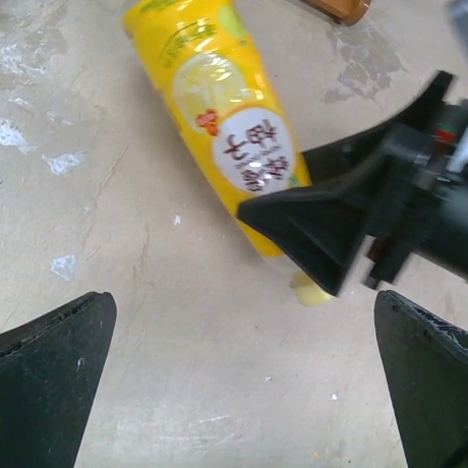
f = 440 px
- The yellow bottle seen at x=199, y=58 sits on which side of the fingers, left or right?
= left
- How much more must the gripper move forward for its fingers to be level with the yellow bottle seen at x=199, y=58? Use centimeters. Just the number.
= 14.6
